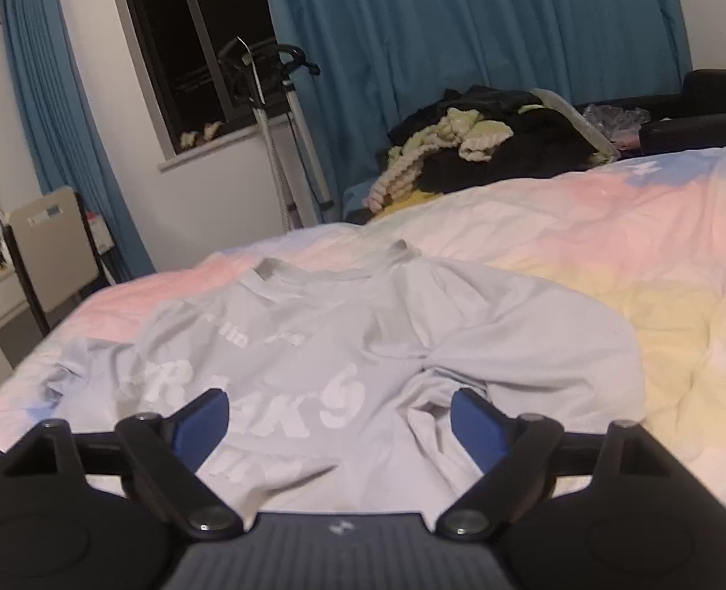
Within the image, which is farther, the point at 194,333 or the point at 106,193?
the point at 106,193

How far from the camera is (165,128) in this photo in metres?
1.700

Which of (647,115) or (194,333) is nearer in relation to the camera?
(194,333)

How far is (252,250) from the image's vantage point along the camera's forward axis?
68.4cm

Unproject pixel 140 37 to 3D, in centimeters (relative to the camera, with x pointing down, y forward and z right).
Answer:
(-119.6, 152.8, -101.0)

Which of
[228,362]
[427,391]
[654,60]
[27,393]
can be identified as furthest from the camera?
[654,60]

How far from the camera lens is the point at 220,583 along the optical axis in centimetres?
4.1

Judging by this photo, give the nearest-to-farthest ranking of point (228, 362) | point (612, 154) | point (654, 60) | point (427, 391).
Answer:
point (427, 391) → point (228, 362) → point (612, 154) → point (654, 60)

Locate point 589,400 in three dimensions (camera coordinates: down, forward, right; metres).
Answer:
(0.058, 0.209, 0.126)

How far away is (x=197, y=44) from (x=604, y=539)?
6.791 feet

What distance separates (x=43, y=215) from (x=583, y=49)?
6.545 feet

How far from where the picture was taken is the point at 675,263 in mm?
343

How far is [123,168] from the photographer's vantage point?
1.733 meters

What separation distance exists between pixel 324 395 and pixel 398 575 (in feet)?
0.927

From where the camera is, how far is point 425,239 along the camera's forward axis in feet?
1.869

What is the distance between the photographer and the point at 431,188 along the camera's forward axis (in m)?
1.275

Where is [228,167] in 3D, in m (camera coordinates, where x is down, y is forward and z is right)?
(-0.542, 1.710, -0.567)

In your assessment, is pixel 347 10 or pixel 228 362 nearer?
pixel 228 362

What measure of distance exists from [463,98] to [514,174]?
453 mm

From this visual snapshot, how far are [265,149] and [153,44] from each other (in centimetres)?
80.1

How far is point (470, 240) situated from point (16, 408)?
65.4cm

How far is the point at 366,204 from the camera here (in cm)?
135.3

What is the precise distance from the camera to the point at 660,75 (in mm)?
1293
